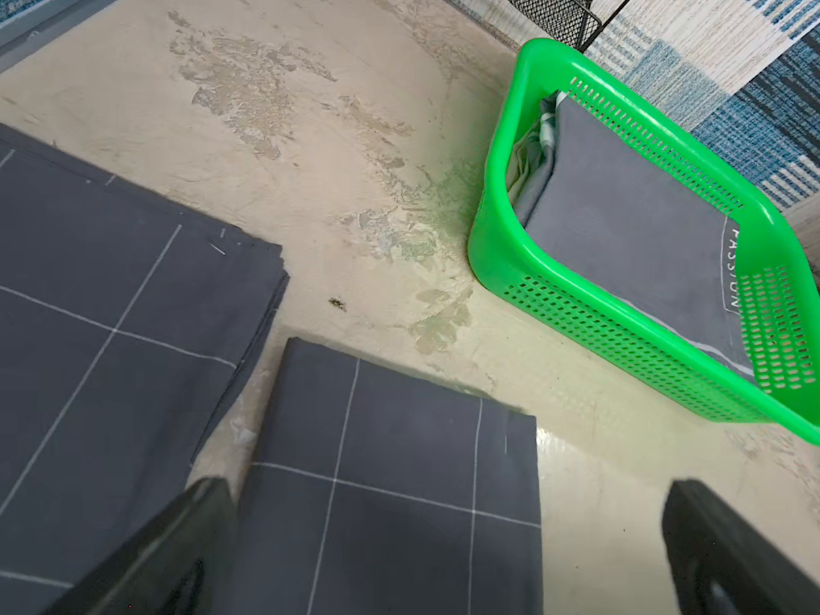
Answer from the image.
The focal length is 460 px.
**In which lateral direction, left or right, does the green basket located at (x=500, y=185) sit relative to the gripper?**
Right, I think.

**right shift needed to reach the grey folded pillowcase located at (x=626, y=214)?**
Yes.

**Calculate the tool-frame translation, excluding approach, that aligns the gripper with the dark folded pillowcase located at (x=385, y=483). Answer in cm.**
It's 4.1 centimeters to the left and 15.0 centimeters down.

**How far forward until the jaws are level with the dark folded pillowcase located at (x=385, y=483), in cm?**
11.7 centimeters in the pointing direction.

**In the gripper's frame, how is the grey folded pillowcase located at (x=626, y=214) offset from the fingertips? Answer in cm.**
The fingertips will meet the grey folded pillowcase located at (x=626, y=214) after a gripper-frame move of 15.8 centimeters to the right, 8.0 centimeters down and 32.5 centimeters forward.

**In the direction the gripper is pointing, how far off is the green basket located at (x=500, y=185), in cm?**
22.8 centimeters.

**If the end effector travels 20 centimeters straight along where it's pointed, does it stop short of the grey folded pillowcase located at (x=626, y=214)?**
Yes.

